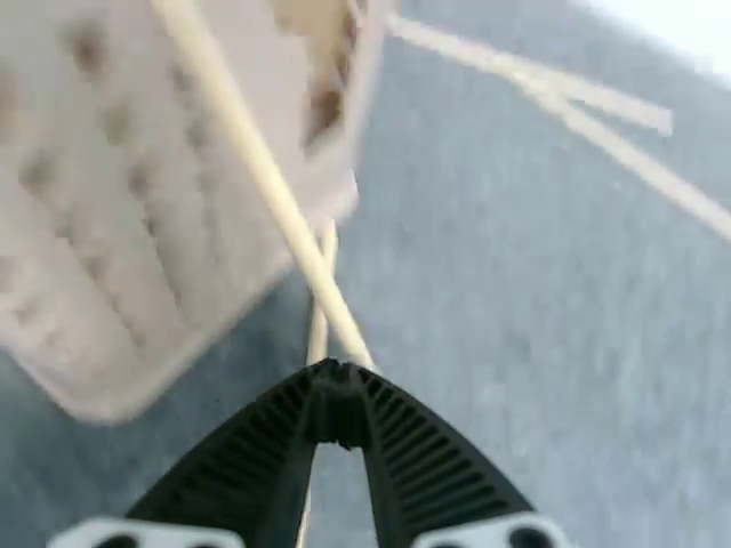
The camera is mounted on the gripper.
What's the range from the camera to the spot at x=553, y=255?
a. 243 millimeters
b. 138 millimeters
a. 243 millimeters
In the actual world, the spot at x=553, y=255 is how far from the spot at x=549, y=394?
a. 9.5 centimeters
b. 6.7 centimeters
b. 6.7 centimeters
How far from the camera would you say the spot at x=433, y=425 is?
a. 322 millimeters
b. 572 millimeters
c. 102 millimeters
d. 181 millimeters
c. 102 millimeters
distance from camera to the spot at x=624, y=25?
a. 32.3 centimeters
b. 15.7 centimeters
a. 32.3 centimeters
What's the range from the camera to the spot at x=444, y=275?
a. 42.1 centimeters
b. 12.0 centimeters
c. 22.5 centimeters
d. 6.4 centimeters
c. 22.5 centimeters
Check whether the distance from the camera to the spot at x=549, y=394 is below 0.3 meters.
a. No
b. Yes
b. Yes
